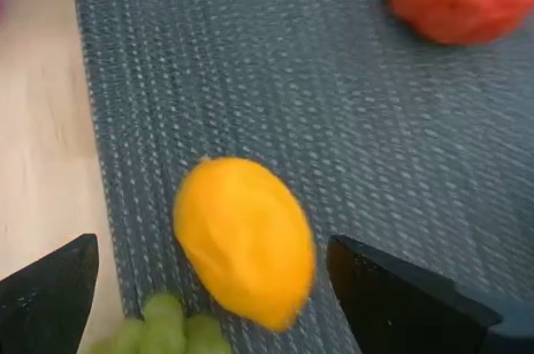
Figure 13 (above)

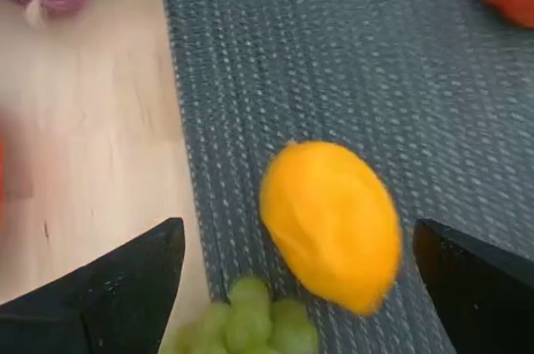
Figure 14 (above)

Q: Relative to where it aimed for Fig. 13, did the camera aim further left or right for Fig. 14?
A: left
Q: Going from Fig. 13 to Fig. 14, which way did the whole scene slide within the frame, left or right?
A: right
